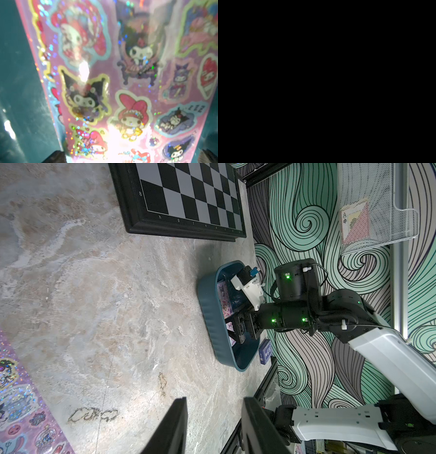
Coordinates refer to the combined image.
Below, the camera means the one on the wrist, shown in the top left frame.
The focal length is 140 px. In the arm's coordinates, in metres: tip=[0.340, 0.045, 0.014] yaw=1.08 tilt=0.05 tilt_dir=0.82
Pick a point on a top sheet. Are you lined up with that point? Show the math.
Top sheet: pixel (131, 61)
Where the gripper would land: (130, 157)
Error right in the image ≈ 0.000 m
Error up in the image ≈ 0.066 m
Image right, in the arm's axes = (cos(yaw), sin(yaw)) = (cos(1.08), sin(1.08)) = (0.471, 0.882)
Image up, in the arm's axes = (-sin(yaw), cos(yaw)) = (-0.882, 0.471)
Move = error right × image right + error up × image up = 0.000 × (0.471, 0.882) + 0.066 × (-0.882, 0.471) = (-0.058, 0.031) m
Goal = tip + move = (0.340, 0.045) + (-0.058, 0.031) = (0.282, 0.076) m
Distance to move = √((-0.058)² + 0.031²) = 0.066 m
Lined up (within 0.02 m)? 0.066 ≥ 0.02, so no
